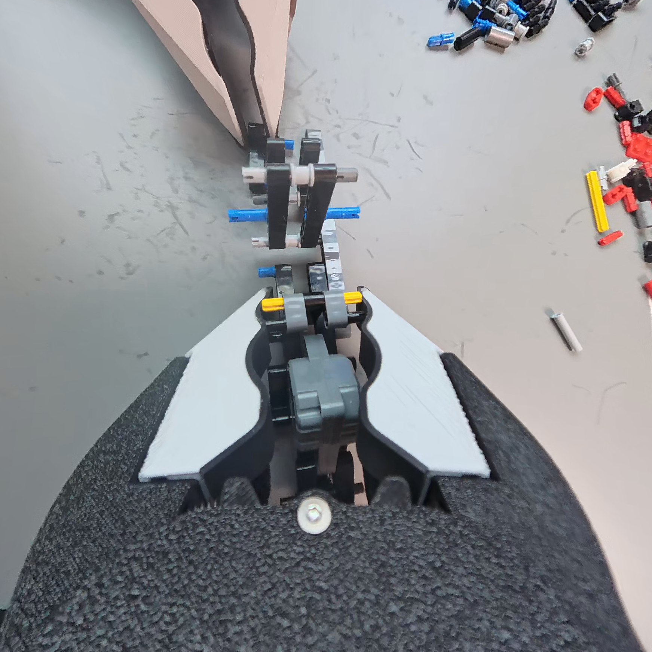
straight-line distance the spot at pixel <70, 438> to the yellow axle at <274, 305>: 11.6 centimetres
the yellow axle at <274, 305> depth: 11.4 centimetres
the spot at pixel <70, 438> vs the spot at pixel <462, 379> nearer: the spot at pixel <462, 379>
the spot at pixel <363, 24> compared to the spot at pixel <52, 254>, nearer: the spot at pixel <52, 254>
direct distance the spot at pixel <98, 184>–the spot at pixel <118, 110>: 4.3 centimetres
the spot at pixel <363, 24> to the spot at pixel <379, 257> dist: 15.0 centimetres
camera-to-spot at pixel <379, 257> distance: 17.1 centimetres
